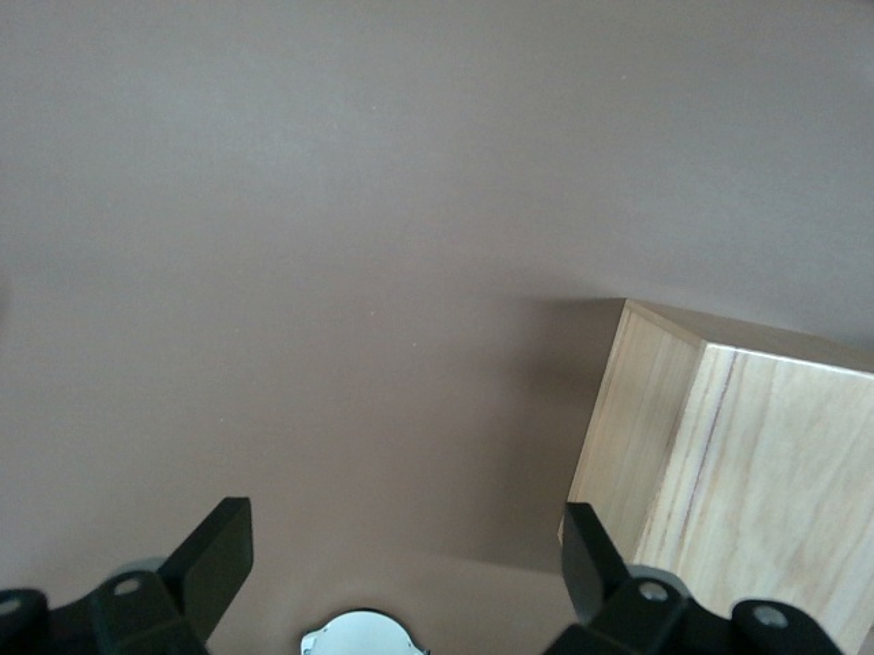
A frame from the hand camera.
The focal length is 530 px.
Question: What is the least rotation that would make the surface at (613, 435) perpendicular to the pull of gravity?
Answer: 90°.

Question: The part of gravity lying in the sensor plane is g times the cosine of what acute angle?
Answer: 77°.

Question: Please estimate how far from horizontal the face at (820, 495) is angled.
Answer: 1°.

